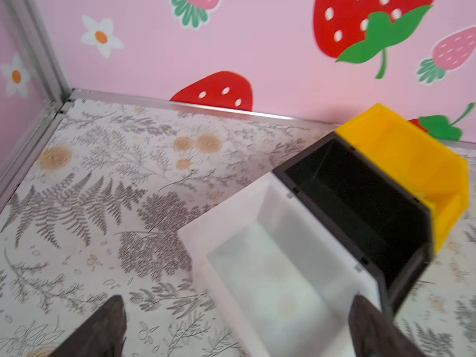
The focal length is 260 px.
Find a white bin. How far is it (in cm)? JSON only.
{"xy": [279, 274], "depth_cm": 30.1}
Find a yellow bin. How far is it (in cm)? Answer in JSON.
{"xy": [415, 160], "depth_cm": 39.4}
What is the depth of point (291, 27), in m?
0.396
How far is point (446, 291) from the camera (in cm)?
31.8
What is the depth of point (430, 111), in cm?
49.4
